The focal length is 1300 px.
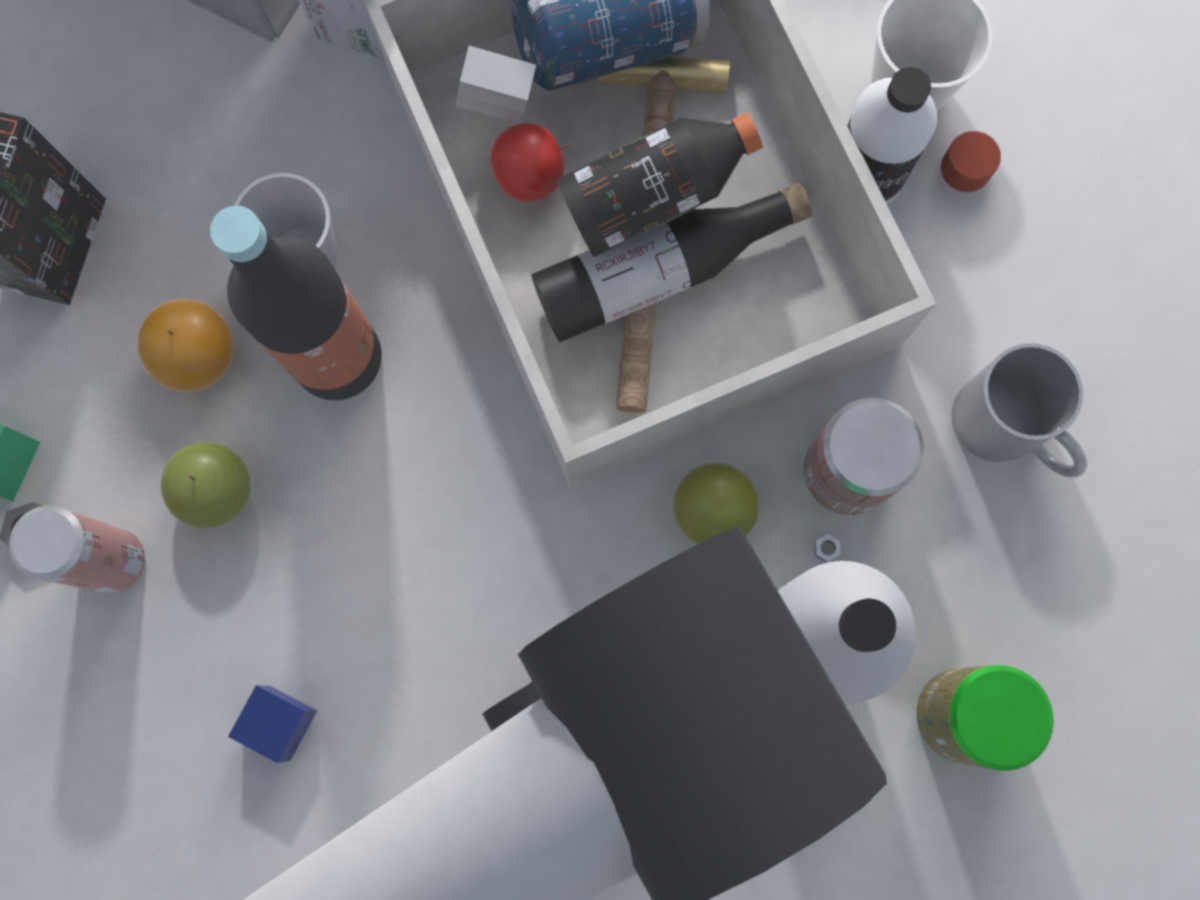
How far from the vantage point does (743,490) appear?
1002mm

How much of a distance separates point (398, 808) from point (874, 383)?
676mm

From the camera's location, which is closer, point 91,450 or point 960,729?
point 960,729

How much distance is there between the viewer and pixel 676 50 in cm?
107.1

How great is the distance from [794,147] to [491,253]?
27.3 cm

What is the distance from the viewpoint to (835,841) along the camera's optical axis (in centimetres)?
101.1

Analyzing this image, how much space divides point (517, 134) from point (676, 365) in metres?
0.23

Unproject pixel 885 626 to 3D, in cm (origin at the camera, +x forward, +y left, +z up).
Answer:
(73.4, -16.1, -10.0)

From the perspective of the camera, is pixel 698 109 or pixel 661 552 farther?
pixel 698 109

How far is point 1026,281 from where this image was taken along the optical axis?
3.591 ft

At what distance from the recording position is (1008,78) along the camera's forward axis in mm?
1129

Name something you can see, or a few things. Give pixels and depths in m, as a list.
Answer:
- cup (933, 42): 1.102 m

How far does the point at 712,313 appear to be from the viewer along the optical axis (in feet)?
3.57

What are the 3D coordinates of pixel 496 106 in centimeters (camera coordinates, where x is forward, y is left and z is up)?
(104.2, 8.3, 27.5)

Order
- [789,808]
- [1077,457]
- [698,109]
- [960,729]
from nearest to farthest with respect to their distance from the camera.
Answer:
[789,808], [960,729], [1077,457], [698,109]

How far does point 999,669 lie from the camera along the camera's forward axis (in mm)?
927

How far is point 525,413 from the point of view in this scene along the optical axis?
1.08 metres

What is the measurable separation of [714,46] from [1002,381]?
14.97 inches
